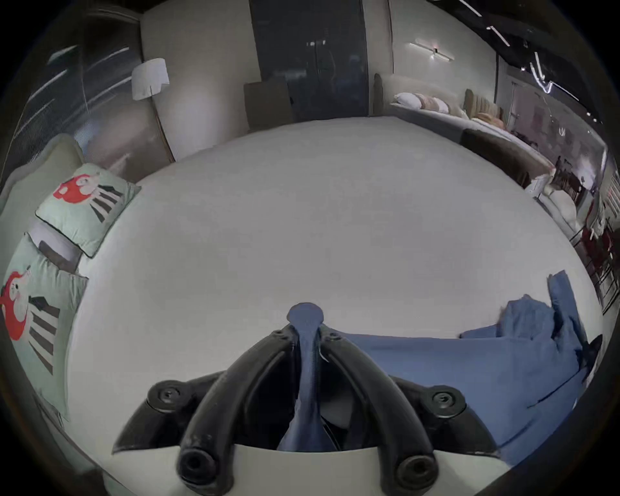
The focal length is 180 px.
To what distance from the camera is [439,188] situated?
12.28 inches

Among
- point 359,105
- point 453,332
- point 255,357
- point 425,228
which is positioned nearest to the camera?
point 255,357

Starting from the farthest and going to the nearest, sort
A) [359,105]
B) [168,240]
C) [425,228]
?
[359,105] > [168,240] > [425,228]

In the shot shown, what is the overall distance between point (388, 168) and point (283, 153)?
29.8 cm

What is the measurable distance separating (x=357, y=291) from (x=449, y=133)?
6.528ft

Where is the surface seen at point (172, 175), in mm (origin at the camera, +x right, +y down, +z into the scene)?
(-562, -293, 574)

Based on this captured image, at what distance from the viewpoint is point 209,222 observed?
304 millimetres

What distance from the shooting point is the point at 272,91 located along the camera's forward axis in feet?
3.67

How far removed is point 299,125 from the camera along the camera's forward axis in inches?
29.80

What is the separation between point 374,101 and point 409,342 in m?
3.05

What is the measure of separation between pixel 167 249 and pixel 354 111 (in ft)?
9.34

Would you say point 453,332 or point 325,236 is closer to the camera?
point 453,332

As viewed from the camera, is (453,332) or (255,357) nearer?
(255,357)

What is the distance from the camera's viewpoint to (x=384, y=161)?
0.40 metres

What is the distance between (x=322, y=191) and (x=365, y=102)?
2759mm

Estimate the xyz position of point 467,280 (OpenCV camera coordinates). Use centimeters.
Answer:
(20.0, 4.1, 17.5)

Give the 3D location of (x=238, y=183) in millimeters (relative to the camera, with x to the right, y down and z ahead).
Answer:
(-169, -149, 393)

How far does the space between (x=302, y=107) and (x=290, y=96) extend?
0.22 m

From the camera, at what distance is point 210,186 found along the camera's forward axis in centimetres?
41.4

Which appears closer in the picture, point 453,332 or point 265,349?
point 265,349

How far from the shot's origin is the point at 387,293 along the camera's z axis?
0.18m

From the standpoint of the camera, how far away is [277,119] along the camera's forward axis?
1.27m

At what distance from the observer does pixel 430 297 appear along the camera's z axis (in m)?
0.17
